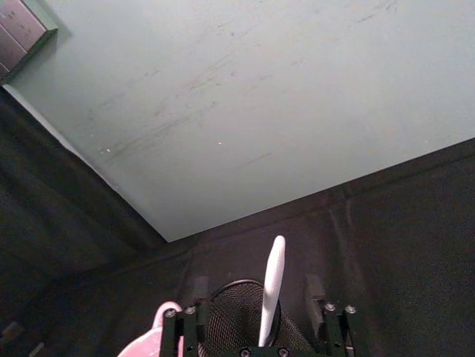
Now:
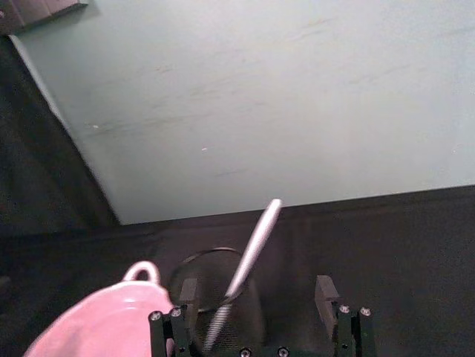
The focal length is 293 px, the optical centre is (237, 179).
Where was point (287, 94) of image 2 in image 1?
[291, 56]
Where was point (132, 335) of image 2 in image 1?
out of view
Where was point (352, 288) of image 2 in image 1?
[422, 288]
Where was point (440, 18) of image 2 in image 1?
out of view
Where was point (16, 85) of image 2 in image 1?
[24, 133]
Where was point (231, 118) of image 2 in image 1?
[239, 102]
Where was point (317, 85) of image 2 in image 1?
[323, 35]
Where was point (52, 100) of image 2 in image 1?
[61, 136]
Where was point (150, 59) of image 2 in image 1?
[136, 66]
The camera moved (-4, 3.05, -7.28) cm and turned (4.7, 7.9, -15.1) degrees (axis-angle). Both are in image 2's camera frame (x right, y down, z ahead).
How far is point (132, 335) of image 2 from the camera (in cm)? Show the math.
Same point in image 1: out of view, so can't triangulate
Depth ≈ 35.3 cm
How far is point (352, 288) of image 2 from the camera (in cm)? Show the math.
Same point in image 1: (422, 288)
Lens distortion: small
With the camera's turn undone = (422, 288) rotated by (-4.7, -7.9, 15.1) degrees = (340, 346)
Parallax in y = 346 - 288 = 58 px
Pixels from centre = 346 - 179 = 167 px
Depth = (focal length × move down - pixels from centre × move ahead) / parallax = (293 × 3.05 - 167 × (-7.28)) / 58 = (893.65 - (-1215.76)) / 58 = 2109.41 / 58 = 36.4 cm
